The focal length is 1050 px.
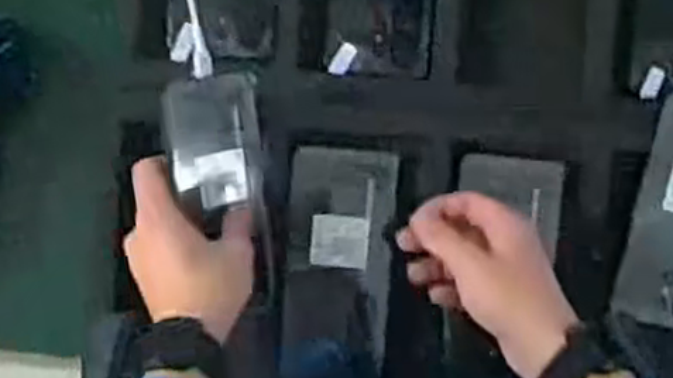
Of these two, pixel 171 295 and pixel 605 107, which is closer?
pixel 171 295

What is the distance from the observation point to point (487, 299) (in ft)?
2.023

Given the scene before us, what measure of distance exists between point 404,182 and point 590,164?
5.26 inches

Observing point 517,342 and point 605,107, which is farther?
point 605,107

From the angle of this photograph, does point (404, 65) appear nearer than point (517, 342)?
No

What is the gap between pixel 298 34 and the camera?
0.788 meters

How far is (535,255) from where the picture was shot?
2.057 ft

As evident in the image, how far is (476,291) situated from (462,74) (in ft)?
0.725

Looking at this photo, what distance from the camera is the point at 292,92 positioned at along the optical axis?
2.551 ft

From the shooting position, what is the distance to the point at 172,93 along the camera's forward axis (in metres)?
0.693

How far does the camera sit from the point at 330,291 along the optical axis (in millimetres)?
748

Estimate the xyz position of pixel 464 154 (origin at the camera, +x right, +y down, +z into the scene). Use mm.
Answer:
(93, -25, 767)

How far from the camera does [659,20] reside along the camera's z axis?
79.5 cm

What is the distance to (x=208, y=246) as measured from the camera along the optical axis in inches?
26.08

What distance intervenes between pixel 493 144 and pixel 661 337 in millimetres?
184

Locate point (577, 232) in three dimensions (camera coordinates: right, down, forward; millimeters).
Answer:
(175, 31, 762)

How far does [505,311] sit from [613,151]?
199 mm

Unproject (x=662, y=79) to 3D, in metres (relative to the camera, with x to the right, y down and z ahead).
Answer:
(0.242, -0.081, 0.788)

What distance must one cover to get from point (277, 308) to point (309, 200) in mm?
80

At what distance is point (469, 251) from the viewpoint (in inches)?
25.06

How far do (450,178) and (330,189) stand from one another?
0.088 m
